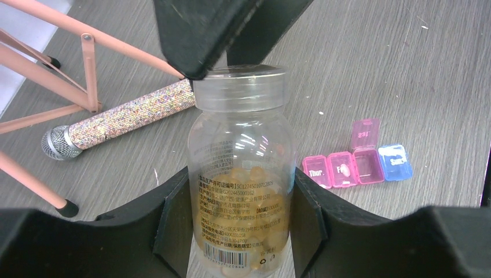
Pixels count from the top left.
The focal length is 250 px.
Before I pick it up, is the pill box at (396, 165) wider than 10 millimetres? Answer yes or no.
yes
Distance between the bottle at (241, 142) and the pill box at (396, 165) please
249 millimetres
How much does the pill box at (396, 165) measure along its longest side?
40 millimetres
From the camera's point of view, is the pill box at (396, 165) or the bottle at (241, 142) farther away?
the pill box
